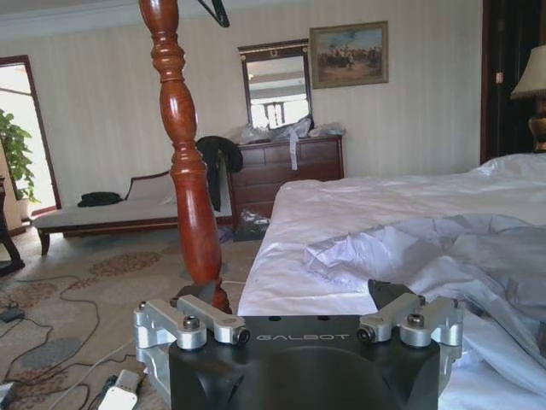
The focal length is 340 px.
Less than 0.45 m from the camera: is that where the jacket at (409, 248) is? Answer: nope
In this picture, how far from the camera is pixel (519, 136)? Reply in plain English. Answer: It's about 3.47 m away.
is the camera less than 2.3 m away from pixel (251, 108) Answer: nope
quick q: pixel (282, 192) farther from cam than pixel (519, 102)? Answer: nope
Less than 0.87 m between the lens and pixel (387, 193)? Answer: nope
